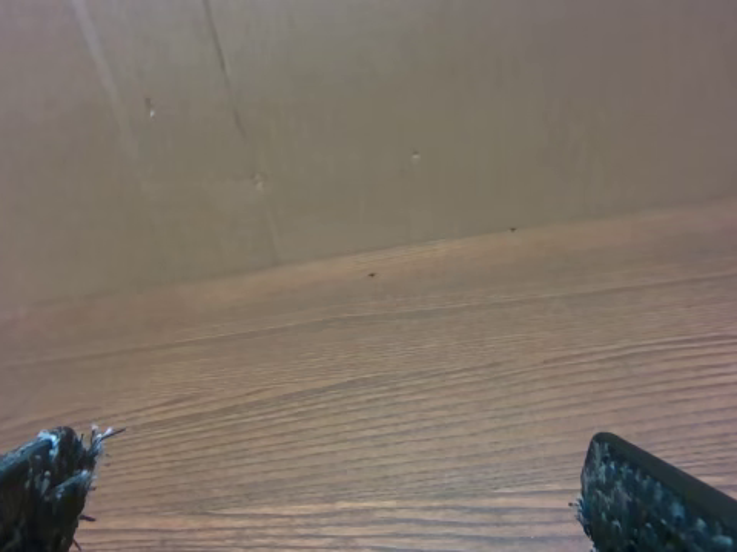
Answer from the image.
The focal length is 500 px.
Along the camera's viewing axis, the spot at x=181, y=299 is 61.4 cm out.
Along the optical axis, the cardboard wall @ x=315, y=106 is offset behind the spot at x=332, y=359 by 11.8 cm.
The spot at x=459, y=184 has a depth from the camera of 59.7 cm.
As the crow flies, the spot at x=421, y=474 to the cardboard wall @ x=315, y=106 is 41.1 cm.
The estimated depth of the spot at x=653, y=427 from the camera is 31.8 cm.
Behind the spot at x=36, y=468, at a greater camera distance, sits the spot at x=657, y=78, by 46.1 cm.
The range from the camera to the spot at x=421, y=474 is 31.6 cm.
